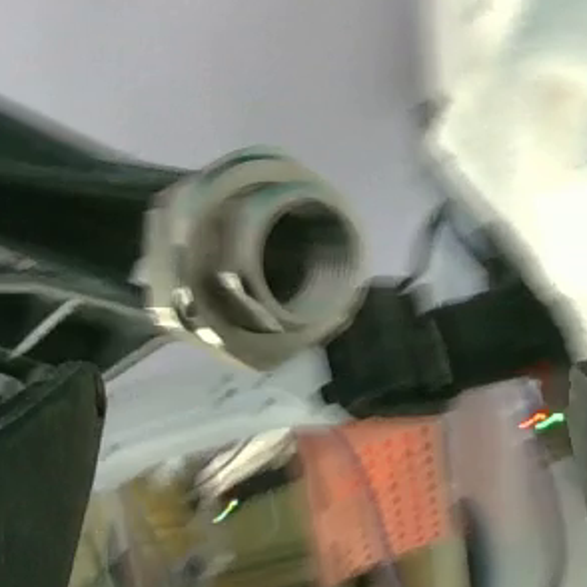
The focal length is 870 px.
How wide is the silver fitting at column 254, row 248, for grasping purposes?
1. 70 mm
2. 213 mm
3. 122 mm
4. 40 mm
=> 4. 40 mm
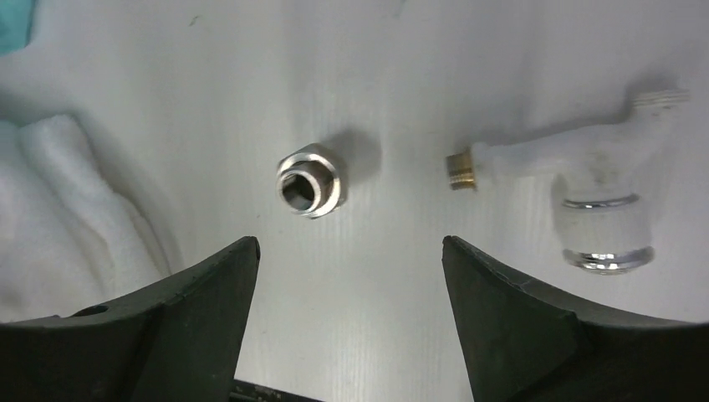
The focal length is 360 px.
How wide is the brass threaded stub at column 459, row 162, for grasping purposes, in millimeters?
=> 14 mm.
